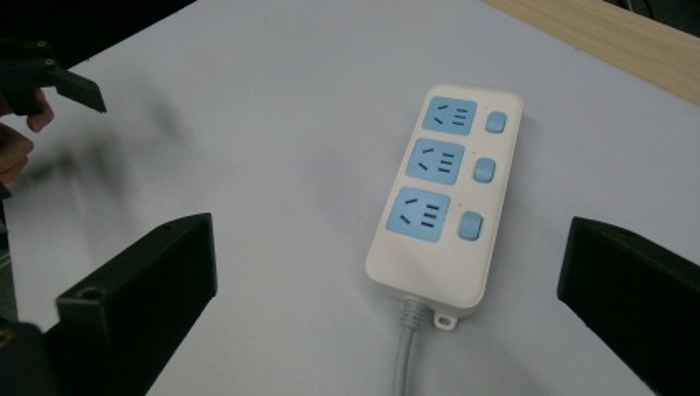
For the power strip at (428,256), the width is 7cm.
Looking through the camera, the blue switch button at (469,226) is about 21cm away.
